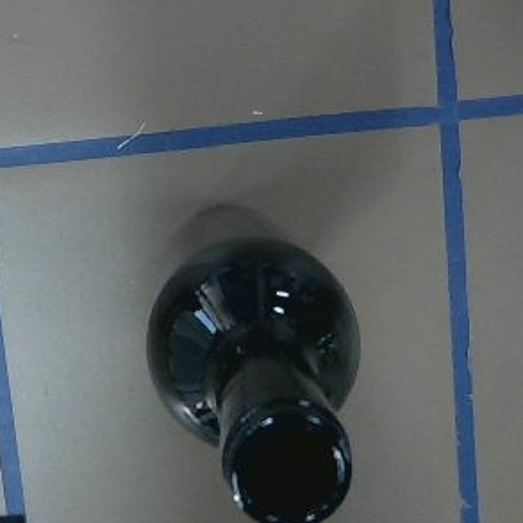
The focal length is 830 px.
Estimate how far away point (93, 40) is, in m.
0.406
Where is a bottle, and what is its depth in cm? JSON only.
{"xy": [254, 338], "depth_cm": 24.4}
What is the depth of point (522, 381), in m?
0.435
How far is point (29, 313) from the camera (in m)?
0.423
